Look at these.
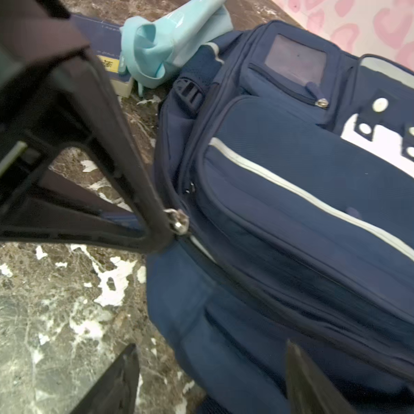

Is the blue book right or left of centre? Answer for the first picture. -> left
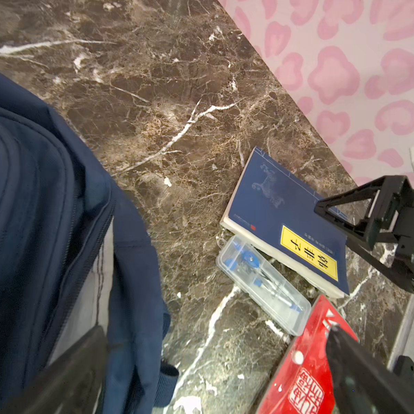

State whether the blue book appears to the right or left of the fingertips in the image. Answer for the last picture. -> right
